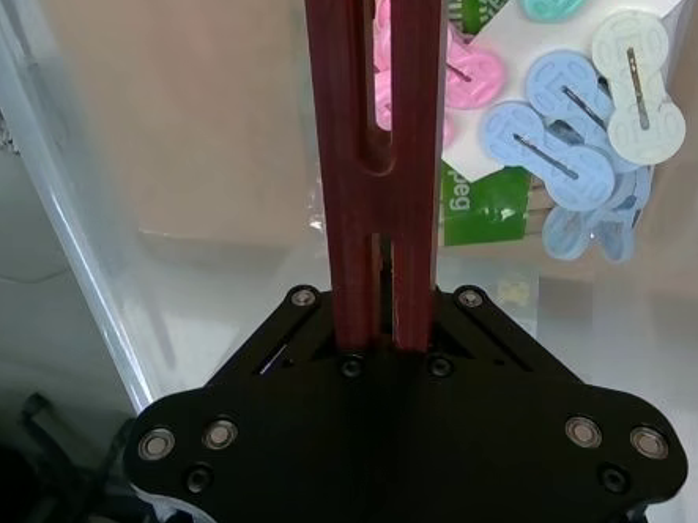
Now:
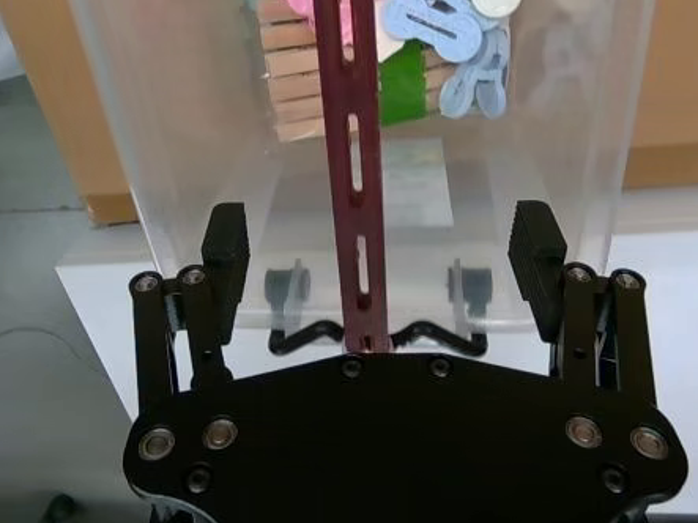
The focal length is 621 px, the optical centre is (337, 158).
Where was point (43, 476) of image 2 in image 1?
[118, 400]
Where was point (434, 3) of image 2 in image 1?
[553, 124]
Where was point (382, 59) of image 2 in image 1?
[473, 178]
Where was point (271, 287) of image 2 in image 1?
hidden
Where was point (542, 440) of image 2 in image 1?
on the gripper
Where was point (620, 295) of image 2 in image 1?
on the gripper
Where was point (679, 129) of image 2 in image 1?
out of view
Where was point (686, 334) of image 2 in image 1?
out of view
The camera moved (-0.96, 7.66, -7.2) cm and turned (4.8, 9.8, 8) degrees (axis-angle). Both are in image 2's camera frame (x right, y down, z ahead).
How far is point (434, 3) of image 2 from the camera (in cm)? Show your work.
Same point in image 1: (553, 124)
Lens distortion: small
Corrected for the turn = (553, 124) rotated by (-4.8, -9.8, -8) degrees = (437, 155)
Disparity in y = 155 - 3 = 152 px
Pixels from centre = 155 - 158 = -3 px
Depth = (focal length · move down - pixels from centre · move ahead) / disparity = (621 · 7.66 - (-3) · (-7.2)) / 152 = (4756.86 - 21.6) / 152 = 4735.26 / 152 = 31.2 cm
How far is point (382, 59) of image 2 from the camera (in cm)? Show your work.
Same point in image 1: (473, 178)
Lens distortion: small
Corrected for the turn = (473, 178) rotated by (-4.8, -9.8, -8) degrees = (370, 218)
Disparity in y = 218 - 59 = 159 px
Pixels from centre = 218 - 158 = 60 px
Depth = (focal length · move down - pixels from centre · move ahead) / disparity = (621 · 7.66 - 60 · (-7.2)) / 159 = (4756.86 - (-432)) / 159 = 5188.86 / 159 = 32.6 cm
